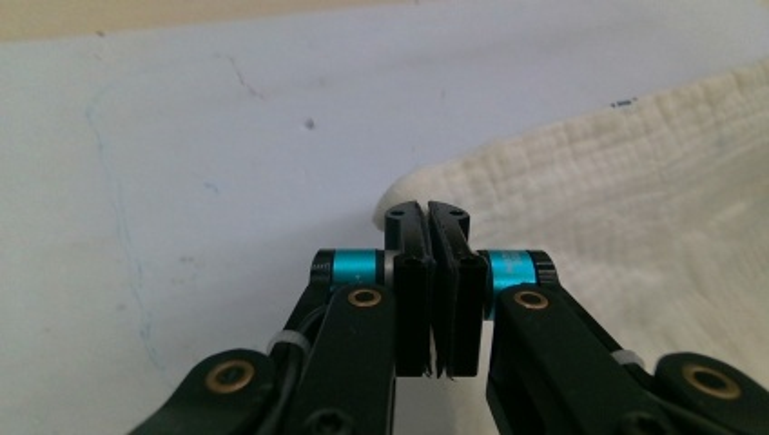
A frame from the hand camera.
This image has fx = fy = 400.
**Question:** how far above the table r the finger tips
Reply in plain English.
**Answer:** I'd estimate 5.3 centimeters.

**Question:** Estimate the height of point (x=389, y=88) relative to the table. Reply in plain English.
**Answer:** Its height is 0.0 centimeters.

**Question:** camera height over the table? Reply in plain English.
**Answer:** The camera is at 15.0 centimeters.

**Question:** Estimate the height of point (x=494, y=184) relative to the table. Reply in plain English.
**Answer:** It's 1.9 centimeters up.

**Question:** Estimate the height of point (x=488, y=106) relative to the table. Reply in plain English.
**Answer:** It's 0.0 centimeters up.

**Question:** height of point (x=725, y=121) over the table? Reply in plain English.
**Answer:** It's 2.6 centimeters up.

